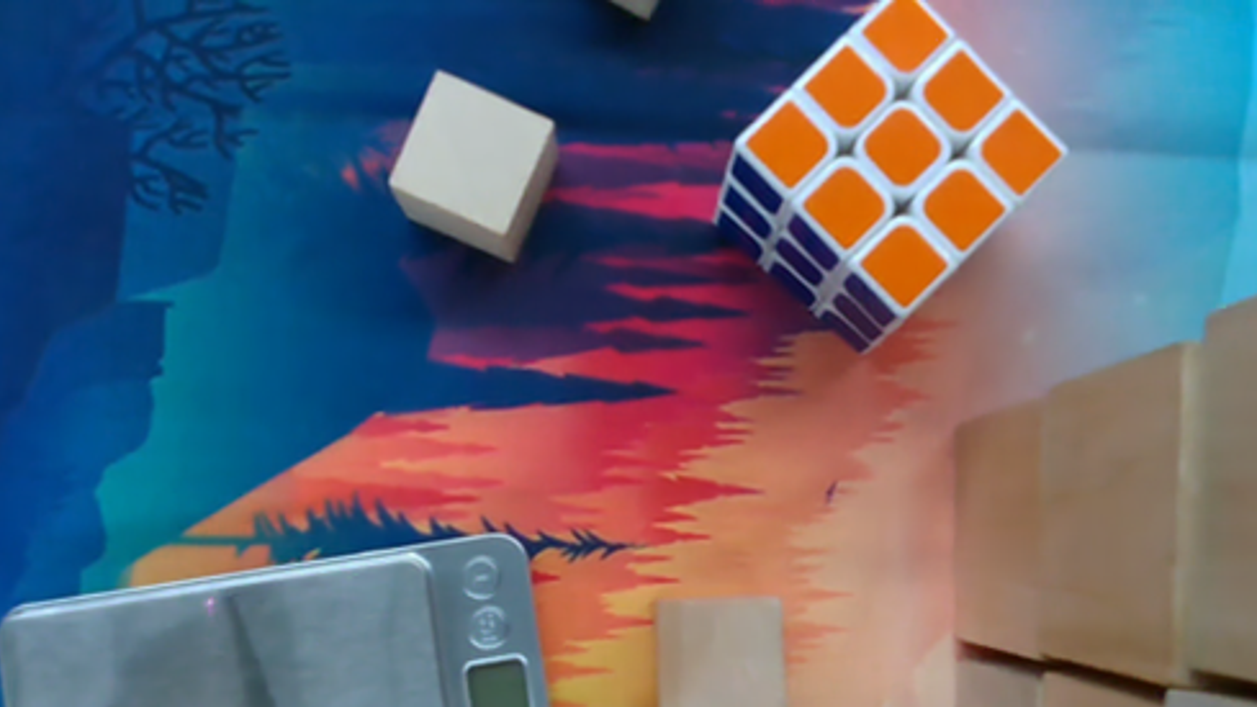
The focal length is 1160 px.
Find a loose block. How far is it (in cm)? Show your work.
Position in the image: (476, 163)
Endpoints: (444, 235), (504, 98)
Size in the image = sqrt((504 - 444)^2 + (235 - 98)^2) = 150 px
Physical size ≈ 3.7 cm
Distance from the camera = focal length * physical size / size in the image = 1160 * 3.7 / 150 = 28.6 cm
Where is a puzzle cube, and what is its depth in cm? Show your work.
Position in the image: (895, 160)
Endpoints: (775, 276), (986, 65)
Size in the image = sqrt((986 - 775)^2 + (276 - 65)^2) = 298 px
Physical size ≈ 7.1 cm
Distance from the camera = focal length * physical size / size in the image = 1160 * 7.1 / 298 = 27.6 cm
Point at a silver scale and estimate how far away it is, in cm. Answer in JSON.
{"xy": [307, 692], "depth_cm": 28.3}
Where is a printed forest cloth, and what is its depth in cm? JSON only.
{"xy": [24, 309], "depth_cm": 29.5}
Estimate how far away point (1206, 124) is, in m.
0.327
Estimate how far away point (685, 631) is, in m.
0.279
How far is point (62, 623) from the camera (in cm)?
27.9
